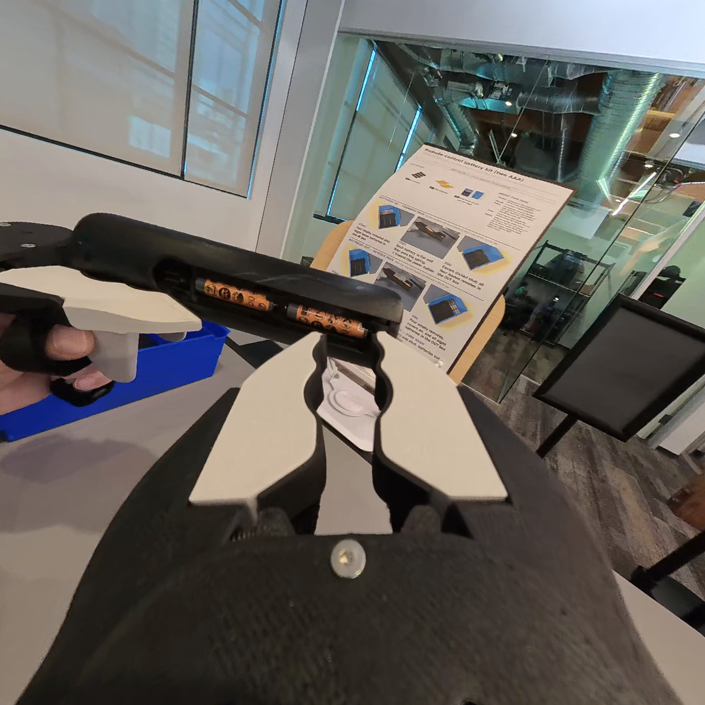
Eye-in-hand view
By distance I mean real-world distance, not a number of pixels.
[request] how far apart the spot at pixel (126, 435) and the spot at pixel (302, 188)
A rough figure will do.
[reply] Estimated: 3.6m.
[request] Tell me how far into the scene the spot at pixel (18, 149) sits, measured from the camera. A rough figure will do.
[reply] It's about 1.9m away.
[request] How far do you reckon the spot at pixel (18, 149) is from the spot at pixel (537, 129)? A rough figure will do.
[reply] 6.0m or so.
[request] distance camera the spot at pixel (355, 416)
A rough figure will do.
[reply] Estimated at 0.6m.
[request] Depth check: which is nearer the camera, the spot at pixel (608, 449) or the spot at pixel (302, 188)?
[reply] The spot at pixel (608, 449) is in front.
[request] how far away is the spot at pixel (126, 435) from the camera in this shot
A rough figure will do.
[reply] Its depth is about 0.4m.
